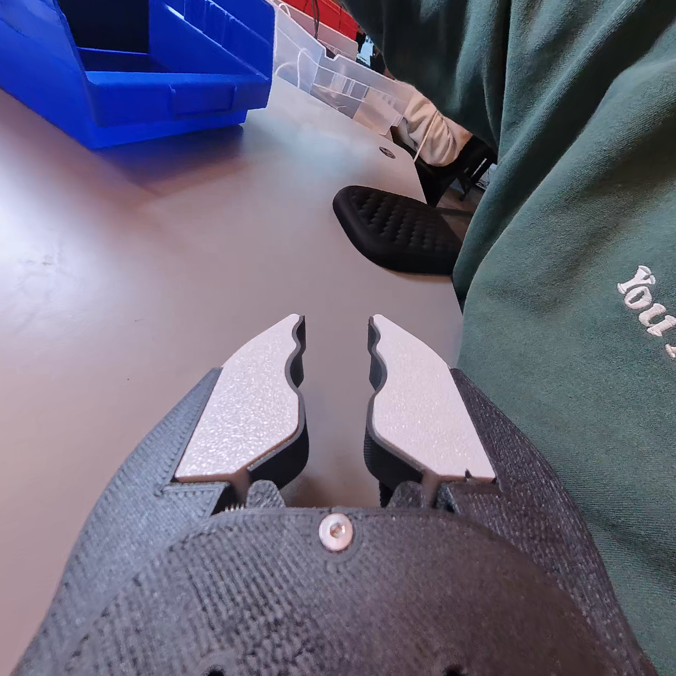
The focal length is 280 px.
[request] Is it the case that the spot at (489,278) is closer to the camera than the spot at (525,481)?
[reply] no
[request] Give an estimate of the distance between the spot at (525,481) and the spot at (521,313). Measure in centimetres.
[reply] 20.4
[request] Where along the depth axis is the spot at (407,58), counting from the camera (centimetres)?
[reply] 32.2
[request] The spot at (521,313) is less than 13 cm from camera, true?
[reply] no
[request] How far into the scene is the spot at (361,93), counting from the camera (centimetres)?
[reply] 57.5
